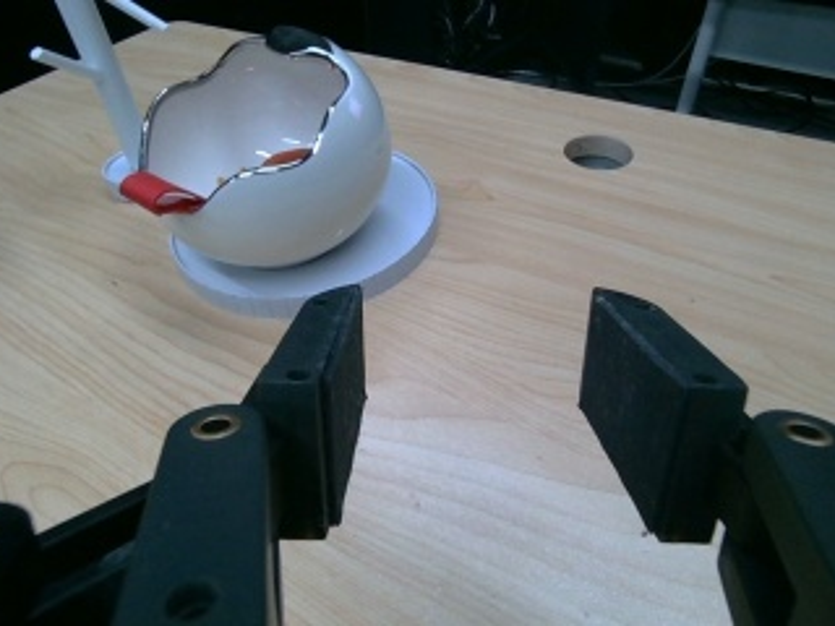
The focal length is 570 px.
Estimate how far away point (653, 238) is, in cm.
34.5
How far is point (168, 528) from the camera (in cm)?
5.3
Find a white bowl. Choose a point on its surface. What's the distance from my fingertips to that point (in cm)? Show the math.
Where the fingertips would meet: pixel (474, 345), depth ≈ 11.2 cm
White bowl: pixel (267, 139), depth ≈ 35.1 cm
Forward = object depth − fingertip depth = 35.1 − 11.2 = 23.9 cm
Right of the fingertips ≈ -10.9 cm
Down from the fingertips ≈ -11.4 cm
Distance = √(forward² + right² + down²) = √(23.9² + (-10.9)² + (-11.4)²) = 28.6 cm
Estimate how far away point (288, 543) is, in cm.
22.5
